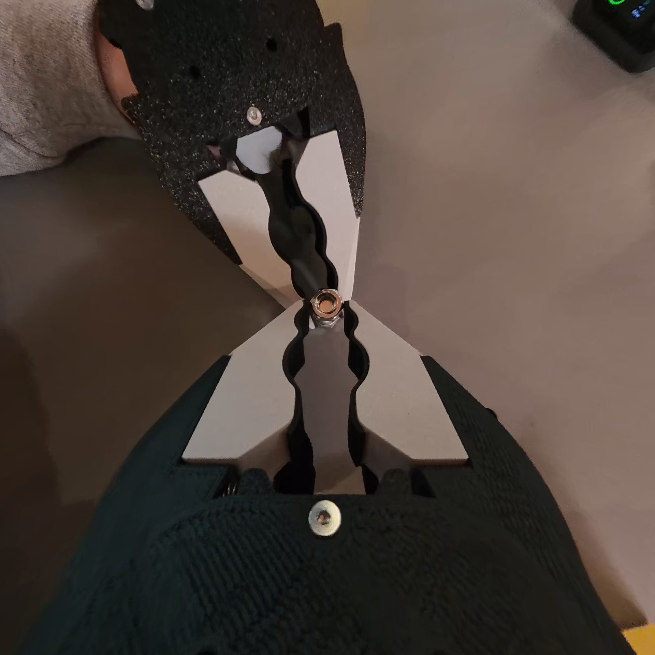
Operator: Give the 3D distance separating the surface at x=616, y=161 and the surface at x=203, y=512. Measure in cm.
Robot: Around 32.6 centimeters.
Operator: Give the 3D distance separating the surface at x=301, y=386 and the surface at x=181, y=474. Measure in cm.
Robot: Around 12.6 centimeters.
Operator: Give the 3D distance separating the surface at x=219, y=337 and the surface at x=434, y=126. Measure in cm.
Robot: Around 22.0 centimeters.
